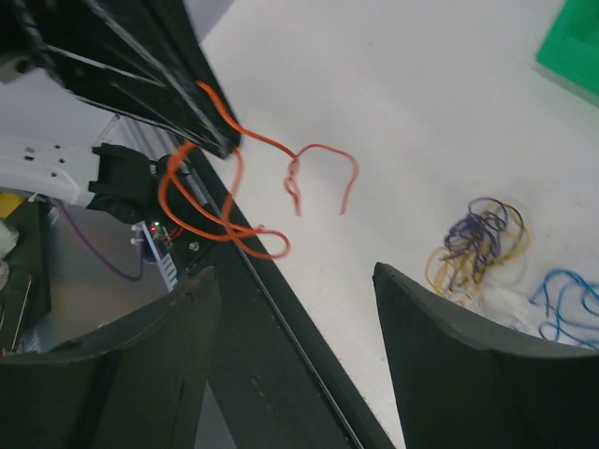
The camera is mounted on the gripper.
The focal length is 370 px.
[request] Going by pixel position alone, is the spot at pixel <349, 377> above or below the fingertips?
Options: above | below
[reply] below
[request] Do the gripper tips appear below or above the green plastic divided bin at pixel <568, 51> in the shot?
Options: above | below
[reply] below
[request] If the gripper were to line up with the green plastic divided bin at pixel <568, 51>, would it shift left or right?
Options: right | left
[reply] right
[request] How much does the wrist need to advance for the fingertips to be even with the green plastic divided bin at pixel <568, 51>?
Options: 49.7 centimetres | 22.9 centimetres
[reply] 22.9 centimetres
